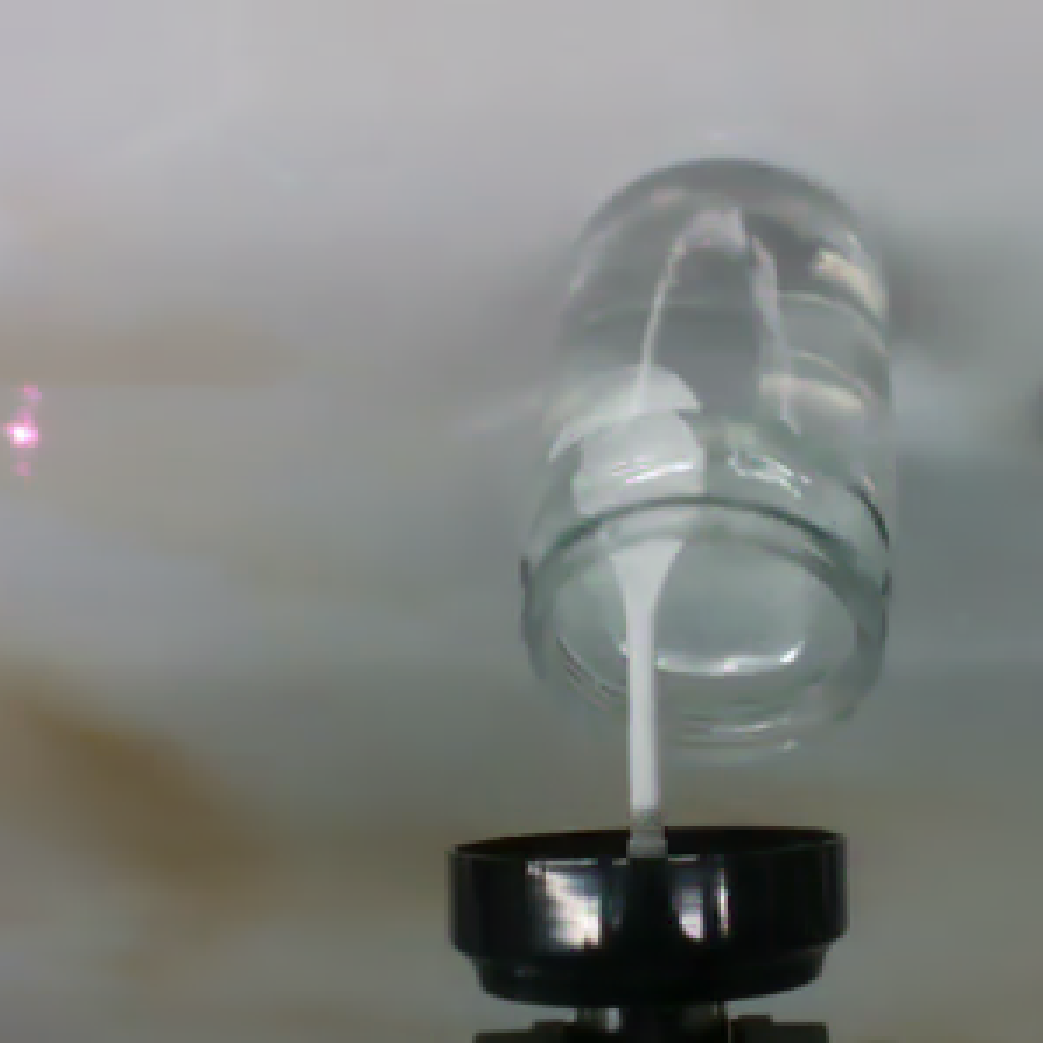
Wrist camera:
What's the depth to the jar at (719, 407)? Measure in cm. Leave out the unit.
24.4
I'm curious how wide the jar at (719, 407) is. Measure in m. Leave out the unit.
0.056
